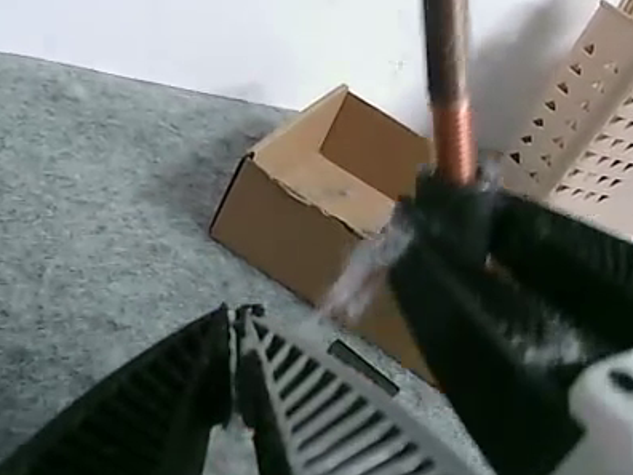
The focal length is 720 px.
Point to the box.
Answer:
(306,191)

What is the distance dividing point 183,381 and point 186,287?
20.6cm

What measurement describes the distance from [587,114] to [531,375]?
0.442 meters

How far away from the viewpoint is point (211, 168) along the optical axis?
1.324 ft

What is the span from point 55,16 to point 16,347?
226 millimetres

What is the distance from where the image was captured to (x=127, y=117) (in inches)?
15.72

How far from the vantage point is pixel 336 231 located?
0.325 metres

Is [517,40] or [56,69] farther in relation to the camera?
[517,40]

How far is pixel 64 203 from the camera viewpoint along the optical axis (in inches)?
12.64

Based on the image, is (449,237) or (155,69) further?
(155,69)

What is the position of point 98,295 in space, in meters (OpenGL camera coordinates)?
(-0.088, -0.023, -0.286)

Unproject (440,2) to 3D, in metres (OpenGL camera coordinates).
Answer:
(0.025, 0.047, -0.144)

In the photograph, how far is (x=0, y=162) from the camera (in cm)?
32.3

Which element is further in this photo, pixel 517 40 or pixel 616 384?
pixel 517 40

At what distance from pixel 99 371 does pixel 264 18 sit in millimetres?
280

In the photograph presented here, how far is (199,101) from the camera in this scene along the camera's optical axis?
0.457 m

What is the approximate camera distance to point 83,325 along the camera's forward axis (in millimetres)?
270

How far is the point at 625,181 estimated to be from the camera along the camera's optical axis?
560 mm
